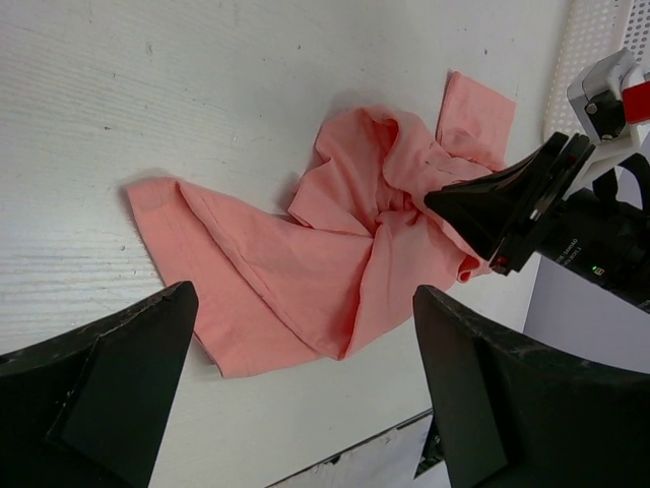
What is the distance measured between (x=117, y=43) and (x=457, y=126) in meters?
0.370

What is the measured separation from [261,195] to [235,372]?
0.131m

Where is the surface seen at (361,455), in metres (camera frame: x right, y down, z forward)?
(0.052, 0.248, 0.472)

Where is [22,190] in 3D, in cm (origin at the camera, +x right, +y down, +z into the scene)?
(-14.9, -2.9, 20.0)

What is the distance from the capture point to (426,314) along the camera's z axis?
13.2 cm

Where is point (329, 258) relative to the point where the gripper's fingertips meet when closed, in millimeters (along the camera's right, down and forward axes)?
(15, -8, 174)

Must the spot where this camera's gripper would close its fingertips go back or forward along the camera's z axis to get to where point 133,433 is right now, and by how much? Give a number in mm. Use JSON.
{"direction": "back", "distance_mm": 48}

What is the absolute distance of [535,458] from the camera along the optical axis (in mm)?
67

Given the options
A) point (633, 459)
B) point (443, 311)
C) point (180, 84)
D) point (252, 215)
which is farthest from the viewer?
point (252, 215)

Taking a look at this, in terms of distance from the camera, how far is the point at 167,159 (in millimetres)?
246

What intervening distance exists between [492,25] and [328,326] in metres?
0.408

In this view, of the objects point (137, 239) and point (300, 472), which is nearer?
point (137, 239)

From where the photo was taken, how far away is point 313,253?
313 millimetres

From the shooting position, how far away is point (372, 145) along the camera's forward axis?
1.164 feet

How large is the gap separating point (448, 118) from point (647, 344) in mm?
610

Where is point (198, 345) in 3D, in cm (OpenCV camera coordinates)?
(-8.7, 7.1, 29.1)

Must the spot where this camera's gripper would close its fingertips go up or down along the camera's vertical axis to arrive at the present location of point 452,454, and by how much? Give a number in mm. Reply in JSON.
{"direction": "down", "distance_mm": 39}

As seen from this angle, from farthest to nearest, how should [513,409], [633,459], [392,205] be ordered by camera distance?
1. [392,205]
2. [513,409]
3. [633,459]

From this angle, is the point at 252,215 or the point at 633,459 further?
the point at 252,215

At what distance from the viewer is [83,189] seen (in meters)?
0.219

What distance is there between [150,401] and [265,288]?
0.198 metres

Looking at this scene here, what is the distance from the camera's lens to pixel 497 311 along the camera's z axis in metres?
0.678

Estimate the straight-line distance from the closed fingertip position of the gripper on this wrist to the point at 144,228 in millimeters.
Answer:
140

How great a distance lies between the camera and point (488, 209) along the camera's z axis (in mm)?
316

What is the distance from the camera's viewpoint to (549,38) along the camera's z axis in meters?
0.590

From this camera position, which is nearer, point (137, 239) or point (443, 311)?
point (443, 311)

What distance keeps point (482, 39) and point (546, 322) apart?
0.600m
